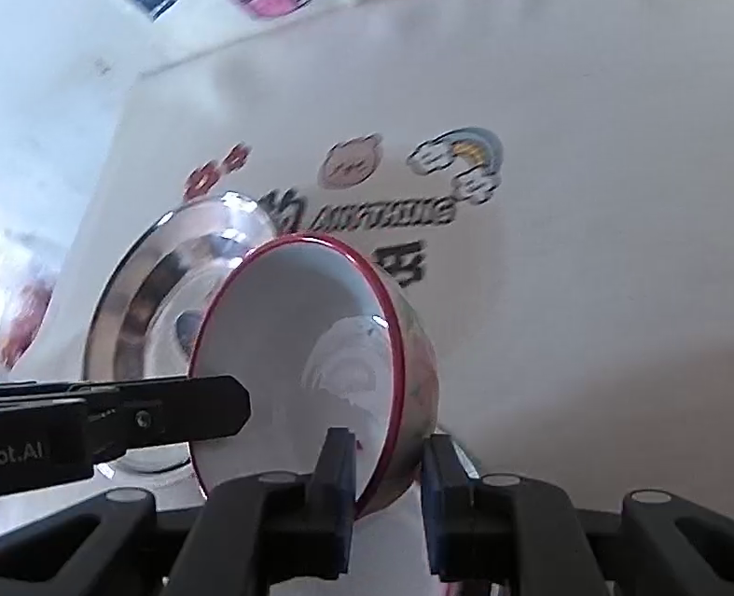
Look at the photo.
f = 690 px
**Compute the depth of the bowl at (154, 308) in camera coordinates. Use inches. Tell me briefly.**
It's 16.1 inches away.

**quick check: the spot at pixel (270, 120) or the spot at pixel (344, 229) closer to cam? Tell me briefly.**
The spot at pixel (344, 229) is closer.

**Checking: how far is the spot at pixel (666, 171) from the bowl at (154, 308), in inches? Tell me briefly.**
About 11.7 inches.

**Straight-line distance, the spot at pixel (344, 229) to the spot at pixel (140, 284), in inches? Tell me briefly.**
approx 5.4 inches

**From the camera's point of view, is the spot at pixel (273, 432) more than 16 inches away?**
no

**How far is the spot at pixel (0, 323) from me, looking through this camera, in inches? Tell me briefly.**
About 47.6 inches.

**Does the spot at pixel (666, 171) lie beyond 20 inches of the camera?**
no

